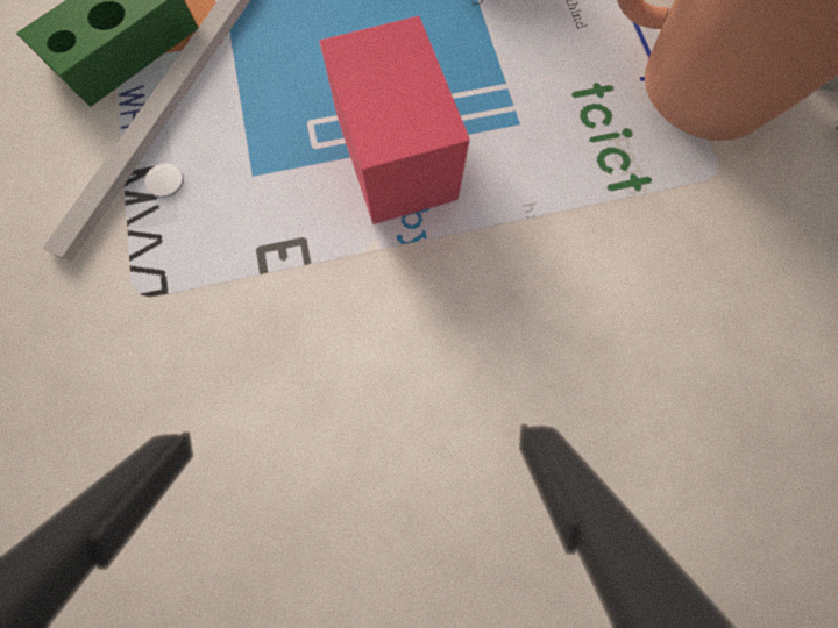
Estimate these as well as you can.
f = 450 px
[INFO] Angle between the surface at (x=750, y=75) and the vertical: 4 deg
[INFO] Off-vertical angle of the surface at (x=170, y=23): 0 deg
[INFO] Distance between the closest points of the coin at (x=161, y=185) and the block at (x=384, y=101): 8.9 cm
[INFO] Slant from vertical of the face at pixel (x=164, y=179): 90 deg
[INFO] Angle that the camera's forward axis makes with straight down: 15 deg
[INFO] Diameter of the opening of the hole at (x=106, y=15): 2.0 cm
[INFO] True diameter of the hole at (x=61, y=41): 1.5 cm
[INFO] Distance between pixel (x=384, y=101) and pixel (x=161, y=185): 13.2 cm
